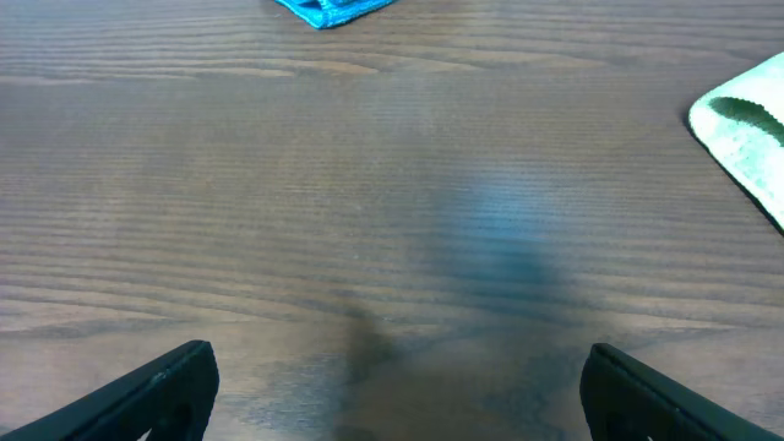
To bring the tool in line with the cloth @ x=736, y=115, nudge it right.
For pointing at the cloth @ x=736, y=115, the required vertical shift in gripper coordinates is up.
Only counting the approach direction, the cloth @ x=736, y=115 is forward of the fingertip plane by 16.0 centimetres.
